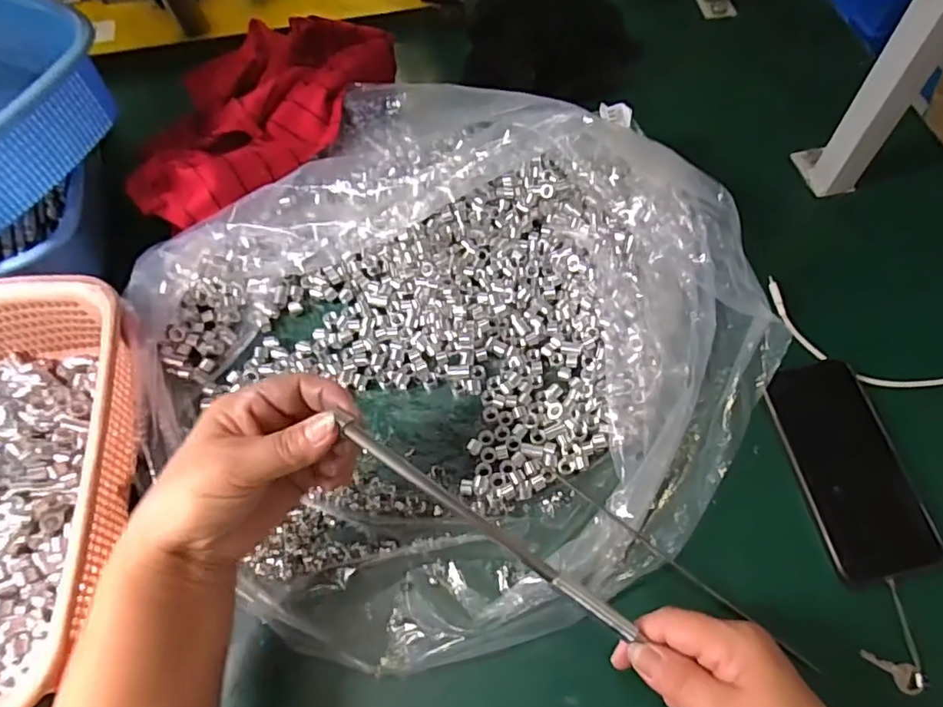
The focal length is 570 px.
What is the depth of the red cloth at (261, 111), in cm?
52.4
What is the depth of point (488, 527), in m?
0.319
